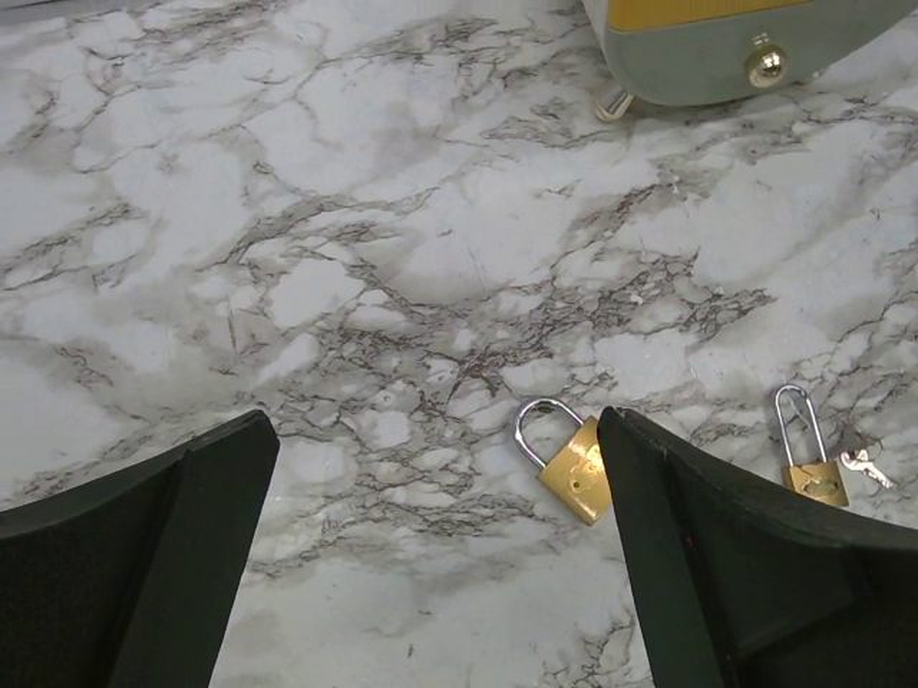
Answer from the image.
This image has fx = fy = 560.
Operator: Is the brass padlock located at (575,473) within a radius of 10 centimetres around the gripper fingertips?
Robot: Nope.
